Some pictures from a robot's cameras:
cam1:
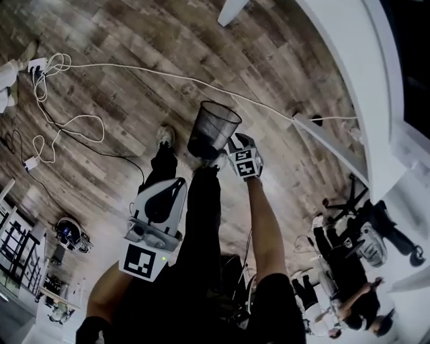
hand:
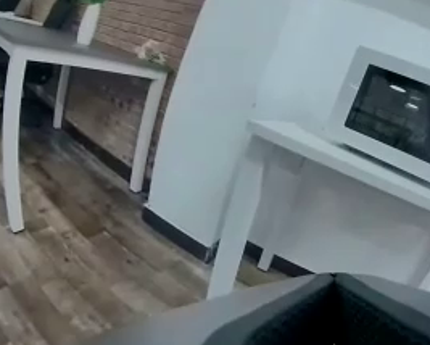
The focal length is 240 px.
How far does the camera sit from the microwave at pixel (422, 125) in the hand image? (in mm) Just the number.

374

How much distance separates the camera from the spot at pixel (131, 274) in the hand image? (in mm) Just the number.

1053

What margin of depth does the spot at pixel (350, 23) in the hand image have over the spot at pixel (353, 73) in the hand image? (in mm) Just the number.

324

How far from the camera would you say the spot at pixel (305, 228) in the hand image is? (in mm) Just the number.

1057

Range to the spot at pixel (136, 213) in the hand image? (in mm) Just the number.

1440

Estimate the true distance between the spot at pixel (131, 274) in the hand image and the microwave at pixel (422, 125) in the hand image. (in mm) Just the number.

1162

